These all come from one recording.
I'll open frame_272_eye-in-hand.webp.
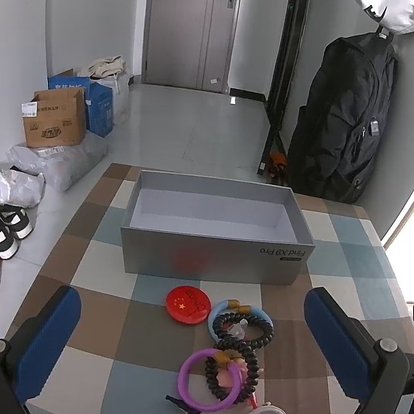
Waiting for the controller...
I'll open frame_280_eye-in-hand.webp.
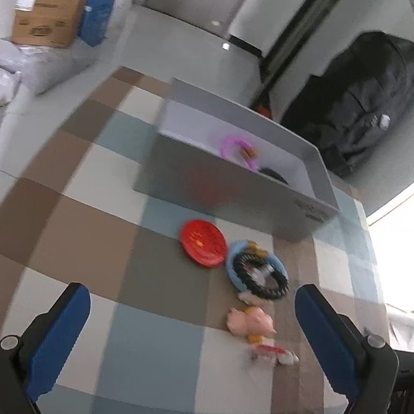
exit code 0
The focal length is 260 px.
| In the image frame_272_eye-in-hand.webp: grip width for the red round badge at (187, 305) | 4 centimetres |
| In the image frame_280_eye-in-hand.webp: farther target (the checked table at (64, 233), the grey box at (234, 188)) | the grey box |
